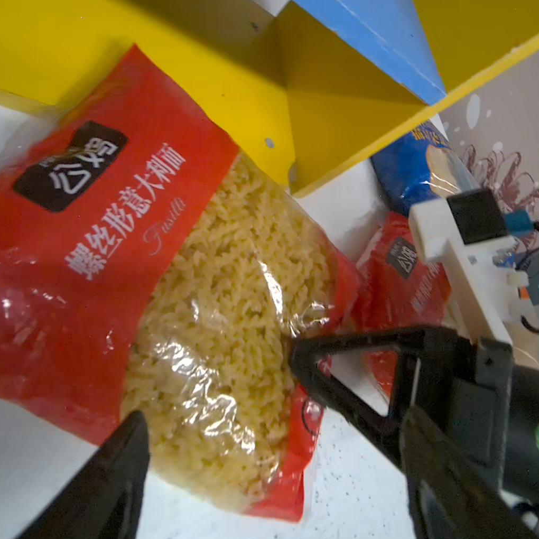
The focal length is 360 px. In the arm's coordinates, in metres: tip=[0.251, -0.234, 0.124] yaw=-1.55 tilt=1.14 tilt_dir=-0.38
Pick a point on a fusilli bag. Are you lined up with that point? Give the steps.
Fusilli bag: pixel (118, 282)
Going straight down, the gripper lands at: (115, 434)
Error right in the picture ~ -0.024 m
Error up in the picture ~ 0.055 m
Picture right, in the arm's axes = (cos(yaw), sin(yaw)) = (cos(-1.55), sin(-1.55)) = (0.021, -1.000)
Picture up, in the arm's axes = (-sin(yaw), cos(yaw)) = (1.000, 0.021)
Move = error right * picture right + error up * picture up = -0.024 * (0.021, -1.000) + 0.055 * (1.000, 0.021) = (0.054, 0.025) m
Goal = tip + move = (0.251, -0.234) + (0.054, 0.025) = (0.305, -0.209) m
Distance to move = sqrt(0.054**2 + 0.025**2) = 0.060 m
Lined up (within 0.02 m)? 0.060 >= 0.02, so no
